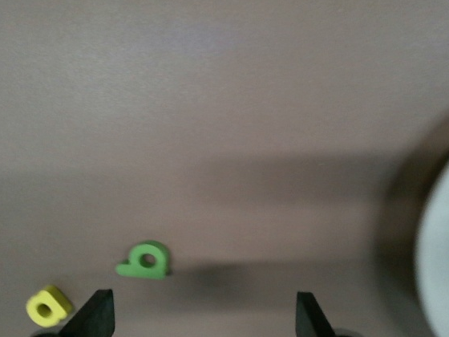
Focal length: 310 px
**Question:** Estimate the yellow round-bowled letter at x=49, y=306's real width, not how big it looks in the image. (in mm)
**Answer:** 27

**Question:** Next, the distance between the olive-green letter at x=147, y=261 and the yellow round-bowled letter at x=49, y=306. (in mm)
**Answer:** 75

